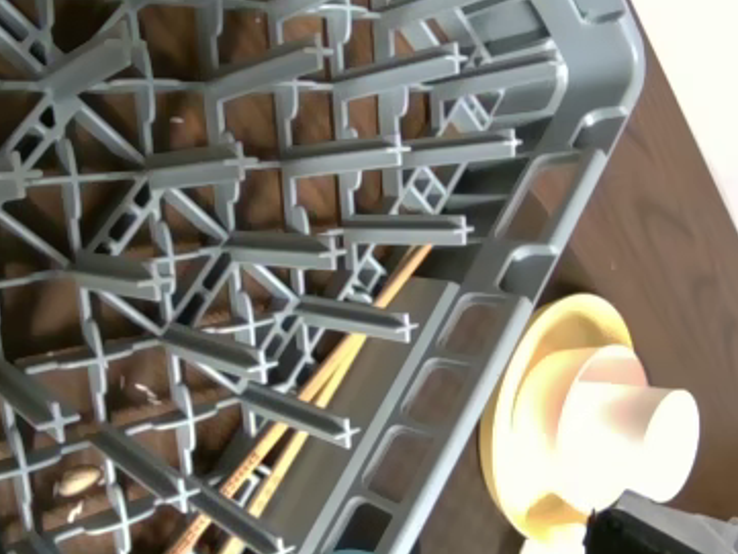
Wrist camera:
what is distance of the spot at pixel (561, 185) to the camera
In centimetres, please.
38.9 centimetres.
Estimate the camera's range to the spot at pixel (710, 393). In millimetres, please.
722 millimetres.
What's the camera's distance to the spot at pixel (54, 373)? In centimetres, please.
26.9 centimetres.
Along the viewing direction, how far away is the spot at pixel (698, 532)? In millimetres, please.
552 millimetres.
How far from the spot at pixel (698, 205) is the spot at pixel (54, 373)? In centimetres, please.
60.8 centimetres.
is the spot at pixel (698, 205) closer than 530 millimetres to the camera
No.
